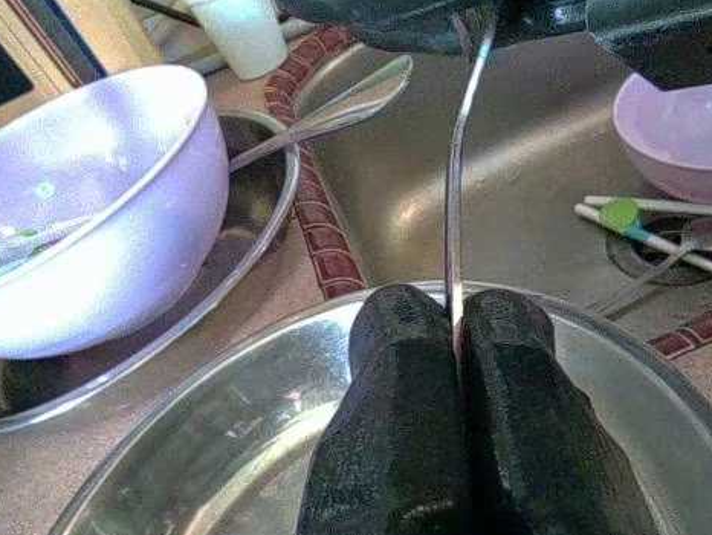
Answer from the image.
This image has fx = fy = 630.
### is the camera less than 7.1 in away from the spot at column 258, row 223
No

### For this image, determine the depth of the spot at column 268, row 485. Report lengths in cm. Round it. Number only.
17

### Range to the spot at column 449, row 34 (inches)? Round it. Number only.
5

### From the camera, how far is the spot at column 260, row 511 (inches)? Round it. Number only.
7

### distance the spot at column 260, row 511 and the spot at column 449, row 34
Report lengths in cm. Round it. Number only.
13

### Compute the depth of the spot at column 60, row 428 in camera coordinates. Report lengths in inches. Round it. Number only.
9

